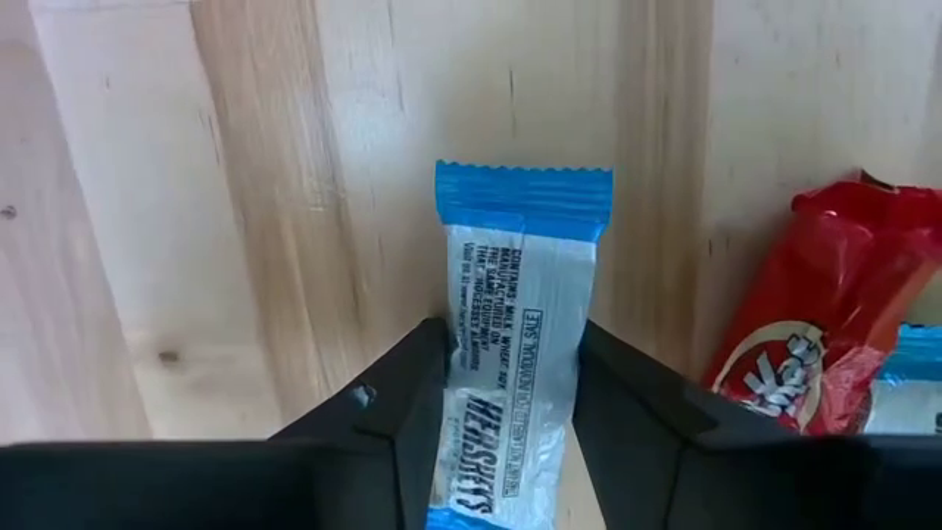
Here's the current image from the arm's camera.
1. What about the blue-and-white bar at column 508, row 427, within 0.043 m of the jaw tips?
yes
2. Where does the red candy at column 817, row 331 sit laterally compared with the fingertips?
Roughly 5.6 cm right for the red candy at column 817, row 331.
